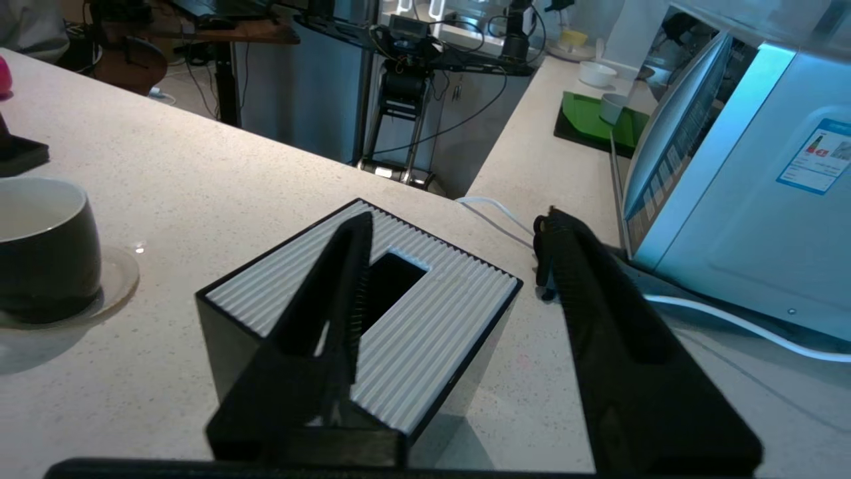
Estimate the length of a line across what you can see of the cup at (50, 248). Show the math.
Real size ≈ 11.6 cm
Endpoints: (50, 179), (50, 321)
Size in the image = 321 − 179 = 142 px
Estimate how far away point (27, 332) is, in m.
0.342
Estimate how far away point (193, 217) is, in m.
0.489
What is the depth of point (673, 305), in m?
0.505
